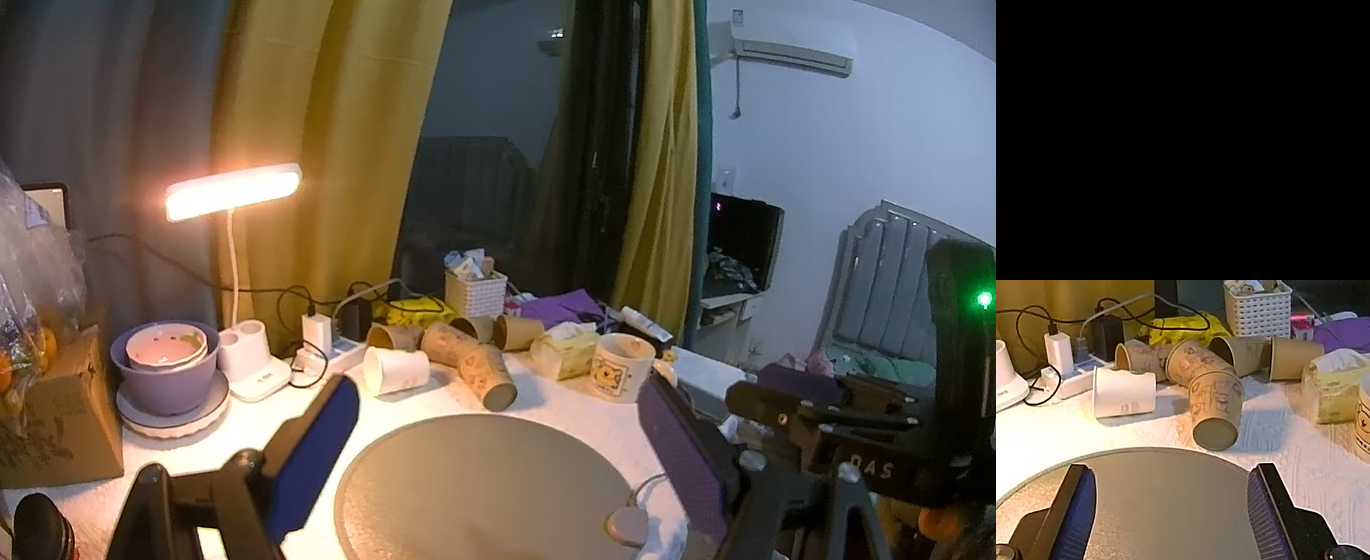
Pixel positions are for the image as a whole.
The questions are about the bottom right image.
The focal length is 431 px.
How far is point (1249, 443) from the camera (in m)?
0.510
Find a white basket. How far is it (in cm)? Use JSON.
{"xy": [1257, 310], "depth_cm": 68.7}
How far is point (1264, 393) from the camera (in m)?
0.617
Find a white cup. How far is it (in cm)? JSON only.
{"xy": [1125, 392], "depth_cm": 56.1}
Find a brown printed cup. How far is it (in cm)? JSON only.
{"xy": [1216, 409], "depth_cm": 48.8}
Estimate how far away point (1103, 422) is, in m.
0.578
